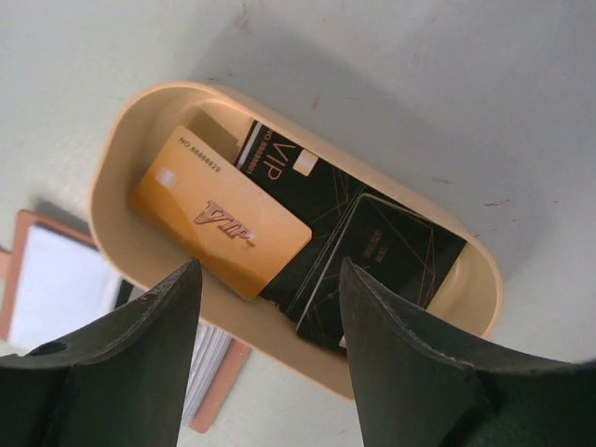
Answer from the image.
- Right or left — which way should the gripper go to line up with the beige tray at pixel x=145, y=256? Return JSON.
- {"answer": "left"}
- If the orange-yellow credit card stays put, does the gripper need to shift left to align with it? Return JSON.
- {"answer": true}
- Along the gripper's pointing axis, does a displacement of 3 centimeters bring the fingertips beyond the plane level with the orange-yellow credit card? Return JSON.
- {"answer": false}
- Would 2 centimeters of travel straight ahead put the fingertips further forward than the beige tray at pixel x=145, y=256? Return JSON.
- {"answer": false}
